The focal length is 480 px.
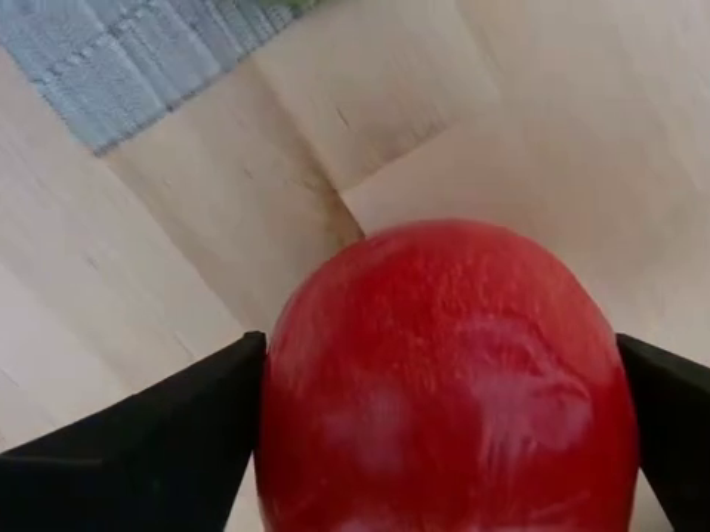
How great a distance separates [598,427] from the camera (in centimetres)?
7.3

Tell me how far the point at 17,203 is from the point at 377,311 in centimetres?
11.1

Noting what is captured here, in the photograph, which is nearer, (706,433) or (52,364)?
(706,433)

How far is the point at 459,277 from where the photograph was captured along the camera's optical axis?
0.261 feet

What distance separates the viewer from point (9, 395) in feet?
0.54

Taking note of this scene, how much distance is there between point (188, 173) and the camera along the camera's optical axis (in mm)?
127

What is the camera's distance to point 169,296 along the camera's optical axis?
14.2 cm

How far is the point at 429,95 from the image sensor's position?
112mm

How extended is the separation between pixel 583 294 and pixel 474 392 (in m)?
0.03

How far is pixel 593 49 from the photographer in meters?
0.10

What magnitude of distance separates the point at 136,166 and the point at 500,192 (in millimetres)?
93

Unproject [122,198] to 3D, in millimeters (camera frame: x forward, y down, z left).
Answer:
(131, -18, 61)

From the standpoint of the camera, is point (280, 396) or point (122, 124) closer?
point (280, 396)

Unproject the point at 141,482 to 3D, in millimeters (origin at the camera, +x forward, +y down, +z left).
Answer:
(64, 28, 28)

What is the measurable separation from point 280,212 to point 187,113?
3.2 centimetres

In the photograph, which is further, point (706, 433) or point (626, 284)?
point (626, 284)

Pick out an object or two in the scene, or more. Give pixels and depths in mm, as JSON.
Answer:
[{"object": "red apple", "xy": [444, 376], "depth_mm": 72}]

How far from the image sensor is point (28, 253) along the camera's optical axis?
14.1 cm
